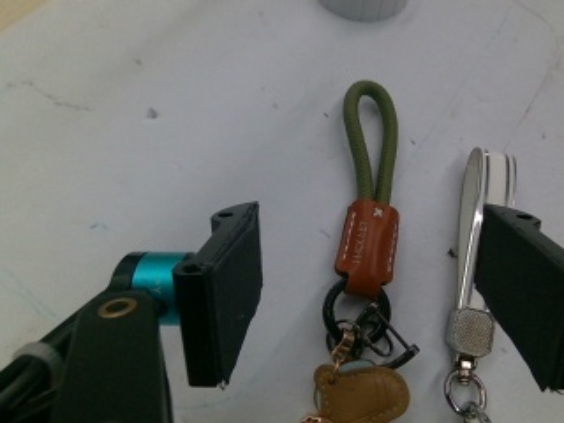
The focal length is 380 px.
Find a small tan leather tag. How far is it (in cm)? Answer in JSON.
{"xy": [362, 392], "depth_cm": 13.9}
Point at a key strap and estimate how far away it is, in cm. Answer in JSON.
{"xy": [369, 201], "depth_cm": 16.2}
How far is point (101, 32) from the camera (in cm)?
19.8
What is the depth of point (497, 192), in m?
0.160
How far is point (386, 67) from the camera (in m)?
0.204
